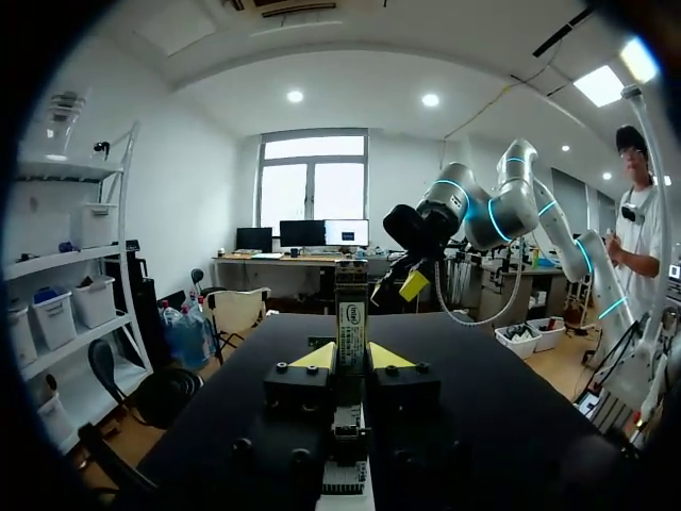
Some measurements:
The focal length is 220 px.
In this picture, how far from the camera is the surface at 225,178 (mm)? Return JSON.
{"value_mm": 2689}
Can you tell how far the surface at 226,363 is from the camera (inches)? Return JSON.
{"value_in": 15.9}
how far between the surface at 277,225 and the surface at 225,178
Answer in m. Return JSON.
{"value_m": 1.099}
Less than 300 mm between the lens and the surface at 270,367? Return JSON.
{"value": false}
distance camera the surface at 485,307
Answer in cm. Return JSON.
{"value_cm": 185.5}
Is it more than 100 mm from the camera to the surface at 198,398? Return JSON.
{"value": true}
